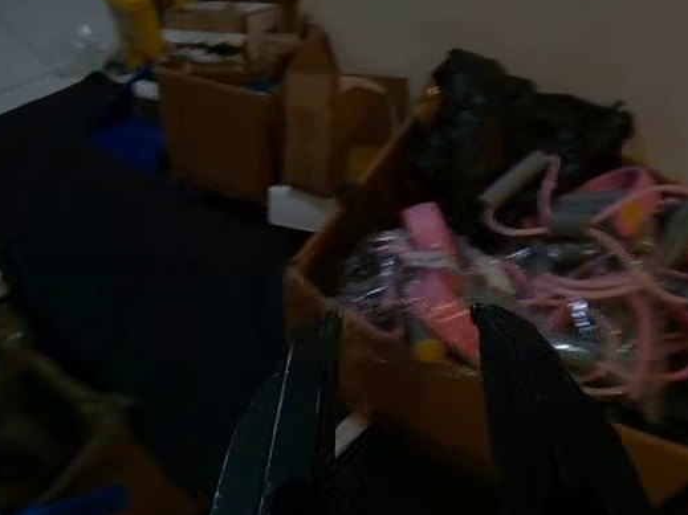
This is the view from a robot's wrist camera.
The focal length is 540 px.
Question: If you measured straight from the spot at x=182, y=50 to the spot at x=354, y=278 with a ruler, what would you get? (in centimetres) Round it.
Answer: 61 cm.

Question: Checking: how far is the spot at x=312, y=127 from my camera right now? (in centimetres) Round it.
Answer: 91 cm.

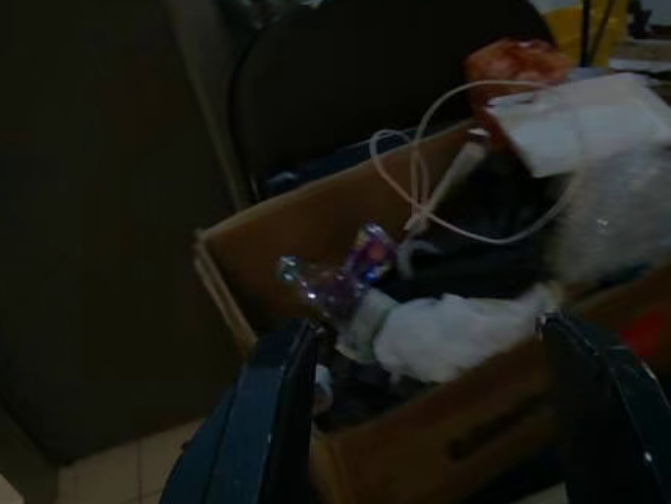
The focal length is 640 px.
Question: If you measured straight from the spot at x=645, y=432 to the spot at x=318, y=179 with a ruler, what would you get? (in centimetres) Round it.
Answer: 65 cm.

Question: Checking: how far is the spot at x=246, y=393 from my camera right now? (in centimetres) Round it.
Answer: 8 cm.

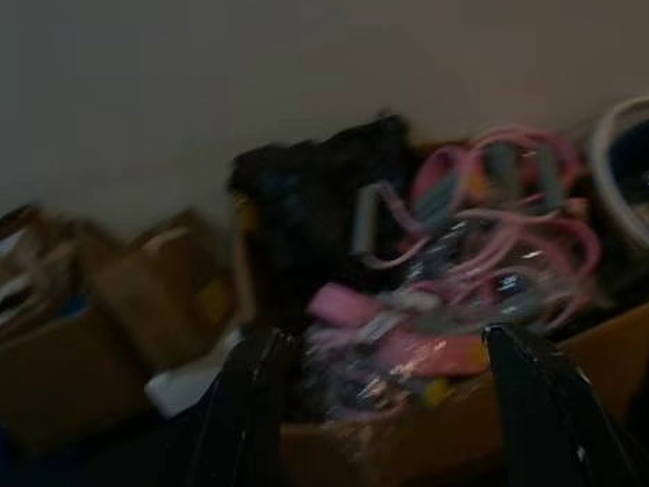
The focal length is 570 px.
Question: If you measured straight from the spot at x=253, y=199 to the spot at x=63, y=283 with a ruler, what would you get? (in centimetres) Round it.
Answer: 36 cm.

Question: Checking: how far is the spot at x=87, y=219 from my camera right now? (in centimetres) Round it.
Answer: 106 cm.

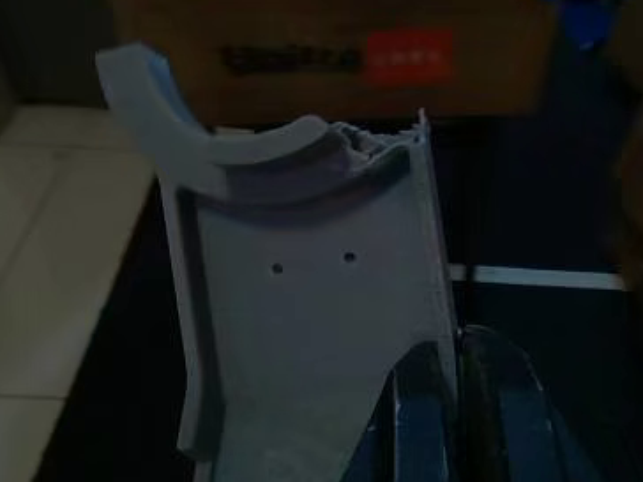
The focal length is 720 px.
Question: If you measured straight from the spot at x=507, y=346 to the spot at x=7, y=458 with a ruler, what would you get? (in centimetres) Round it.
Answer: 97 cm.

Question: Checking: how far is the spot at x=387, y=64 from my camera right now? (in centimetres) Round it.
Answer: 74 cm.

